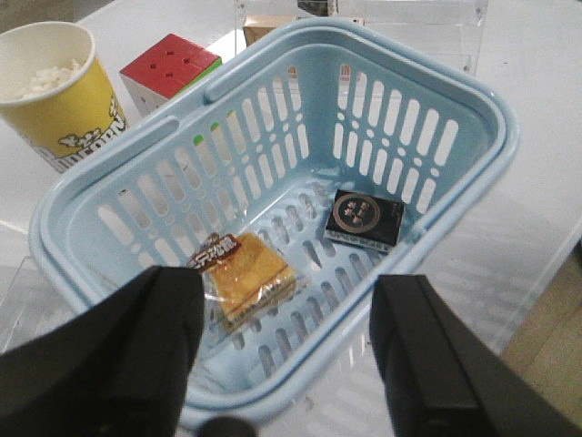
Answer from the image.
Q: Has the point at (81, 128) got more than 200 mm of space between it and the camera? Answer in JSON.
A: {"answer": true}
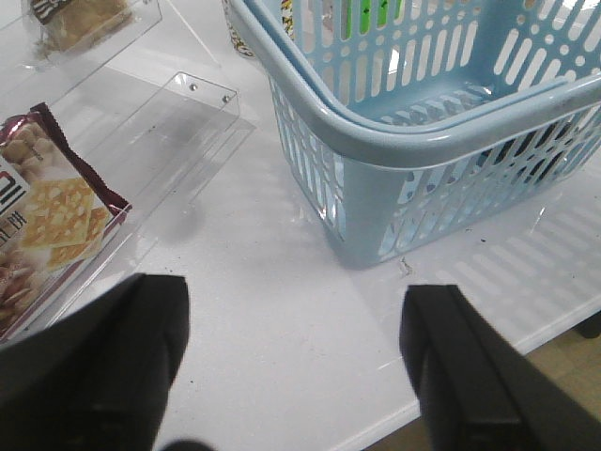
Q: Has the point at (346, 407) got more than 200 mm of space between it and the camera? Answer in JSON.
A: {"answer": true}
